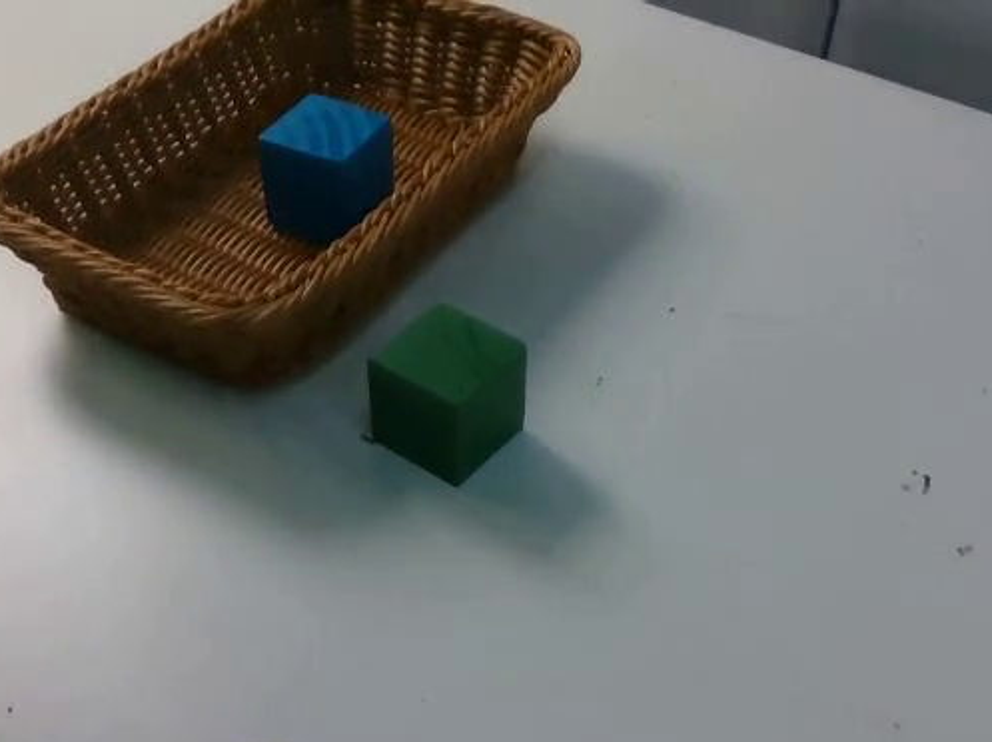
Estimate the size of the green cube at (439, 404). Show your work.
Actual span ≈ 6.6 cm
Endpoints: (409, 458), (485, 324)
Apparent span = √((485 - 409)² + (458 - 324)²) = 154 px
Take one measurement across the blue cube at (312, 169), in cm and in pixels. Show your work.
Actual span ≈ 6.6 cm
Endpoints: (262, 169), (392, 169)
Apparent span = 392 - 262 = 130 px
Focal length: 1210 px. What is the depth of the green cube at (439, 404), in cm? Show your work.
Distance = focal length · actual span / apparent span = 1210 · 6.6 / 154 = 51.9 cm
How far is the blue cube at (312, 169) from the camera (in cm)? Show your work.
Distance = focal length · actual span / apparent span = 1210 · 6.6 / 130 = 61.4 cm
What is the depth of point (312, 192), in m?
0.607
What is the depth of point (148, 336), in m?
0.579
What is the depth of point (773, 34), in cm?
83.0
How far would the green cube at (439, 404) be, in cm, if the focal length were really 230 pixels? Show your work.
Distance = focal length · actual span / apparent span = 230 · 6.6 / 154 = 9.9 cm
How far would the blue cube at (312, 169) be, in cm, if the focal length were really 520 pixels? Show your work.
Distance = focal length · actual span / apparent span = 520 · 6.6 / 130 = 26.4 cm
